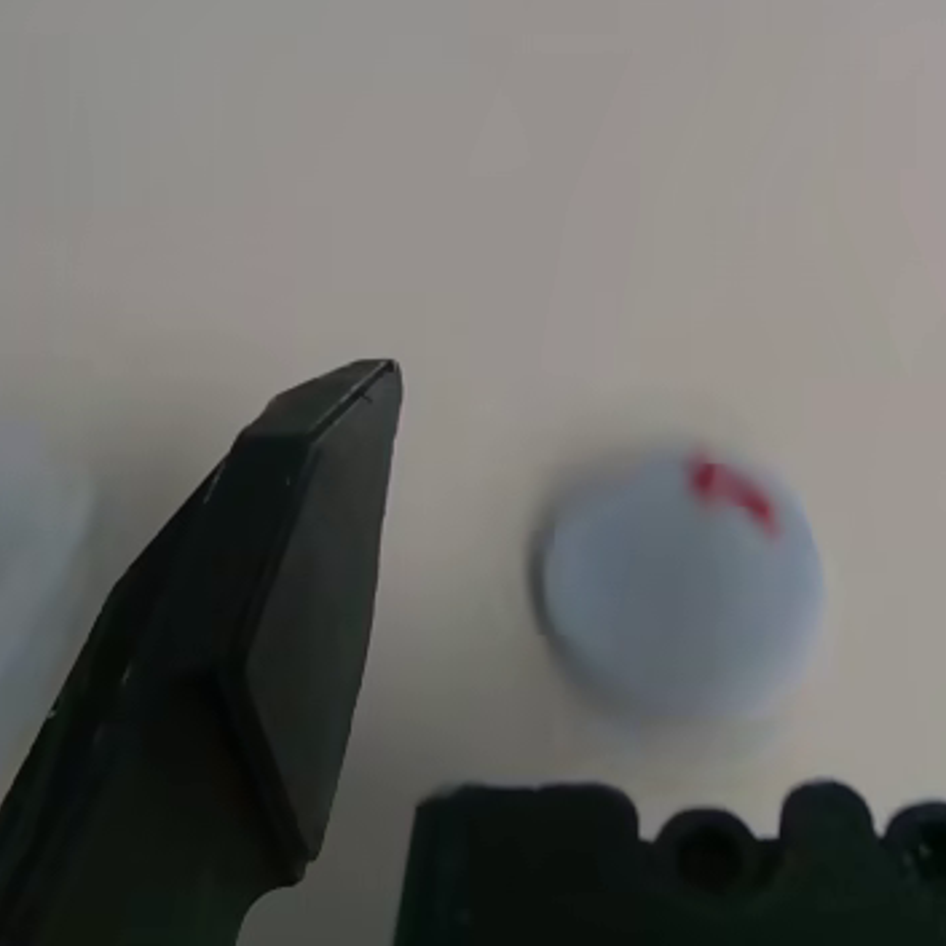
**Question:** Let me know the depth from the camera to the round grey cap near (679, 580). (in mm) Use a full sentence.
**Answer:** The z-distance from the camera to the round grey cap near (679, 580) is 182 mm.

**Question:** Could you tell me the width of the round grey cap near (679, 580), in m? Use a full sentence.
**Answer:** From the image, the width of the round grey cap near (679, 580) is estimated at 0.051 m.

